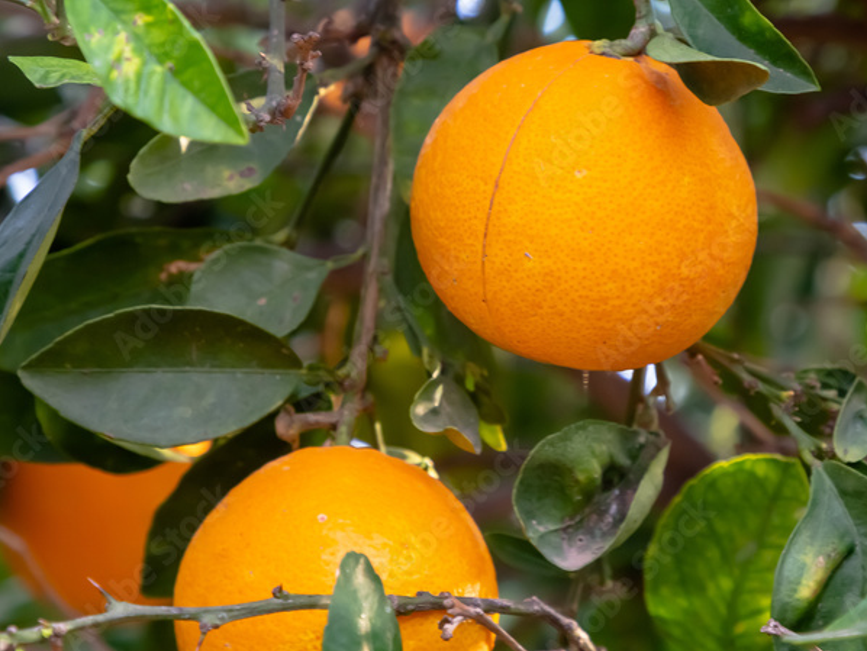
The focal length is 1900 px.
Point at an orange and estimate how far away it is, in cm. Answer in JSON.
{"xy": [585, 209], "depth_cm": 39.5}
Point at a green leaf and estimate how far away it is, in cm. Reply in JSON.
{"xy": [3, 286], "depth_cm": 42.1}
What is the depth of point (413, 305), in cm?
48.6
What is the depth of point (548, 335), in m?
0.409
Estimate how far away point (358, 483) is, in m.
0.413
